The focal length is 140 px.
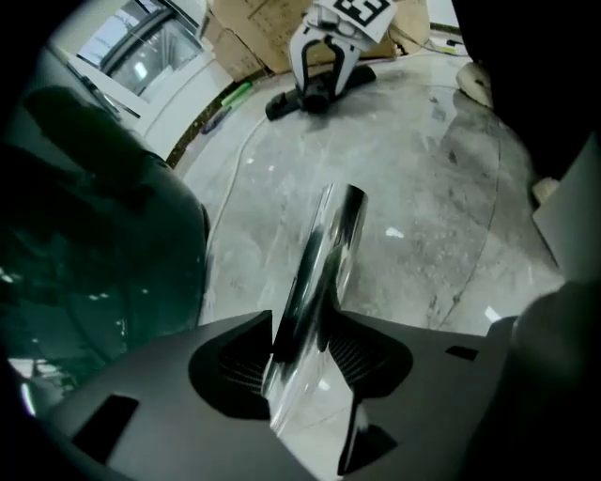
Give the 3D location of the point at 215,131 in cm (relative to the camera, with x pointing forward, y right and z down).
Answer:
(51.8, -40.1, -53.3)

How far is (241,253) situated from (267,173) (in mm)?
144

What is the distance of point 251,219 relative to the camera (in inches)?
8.57

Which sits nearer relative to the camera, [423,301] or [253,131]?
[423,301]

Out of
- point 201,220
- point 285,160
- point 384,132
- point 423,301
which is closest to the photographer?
point 423,301

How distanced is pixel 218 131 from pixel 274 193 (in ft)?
1.985

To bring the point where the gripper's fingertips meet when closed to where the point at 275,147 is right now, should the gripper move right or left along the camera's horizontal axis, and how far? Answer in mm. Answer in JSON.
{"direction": "left", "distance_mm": 55}

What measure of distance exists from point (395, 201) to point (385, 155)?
72mm

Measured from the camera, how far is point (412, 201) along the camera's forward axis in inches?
5.01

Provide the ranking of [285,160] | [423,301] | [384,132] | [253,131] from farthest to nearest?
[253,131] → [285,160] → [384,132] → [423,301]

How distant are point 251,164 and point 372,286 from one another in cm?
29.8

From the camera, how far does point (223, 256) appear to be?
22.9 cm

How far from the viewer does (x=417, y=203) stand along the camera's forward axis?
0.125 meters

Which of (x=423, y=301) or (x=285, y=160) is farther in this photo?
(x=285, y=160)

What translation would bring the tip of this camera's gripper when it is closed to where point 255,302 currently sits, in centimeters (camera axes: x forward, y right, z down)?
(6.6, -6.6, 2.6)

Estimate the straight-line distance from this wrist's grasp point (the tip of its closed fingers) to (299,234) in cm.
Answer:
9.1

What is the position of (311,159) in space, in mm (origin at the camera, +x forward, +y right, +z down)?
(200, 18, -128)

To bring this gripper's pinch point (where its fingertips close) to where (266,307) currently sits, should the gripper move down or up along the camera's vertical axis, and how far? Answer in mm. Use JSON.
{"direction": "down", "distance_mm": 29}

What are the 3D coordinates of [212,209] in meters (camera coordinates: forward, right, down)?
(0.282, -0.191, -0.071)

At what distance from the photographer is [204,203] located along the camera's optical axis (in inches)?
12.28

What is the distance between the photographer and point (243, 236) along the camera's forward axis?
0.216m

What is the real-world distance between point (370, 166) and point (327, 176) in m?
0.058

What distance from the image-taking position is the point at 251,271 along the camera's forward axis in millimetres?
192

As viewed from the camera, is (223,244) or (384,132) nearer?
(384,132)

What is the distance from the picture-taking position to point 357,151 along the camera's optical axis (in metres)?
0.172

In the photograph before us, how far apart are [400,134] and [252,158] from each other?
276 mm

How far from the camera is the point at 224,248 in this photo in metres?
0.231
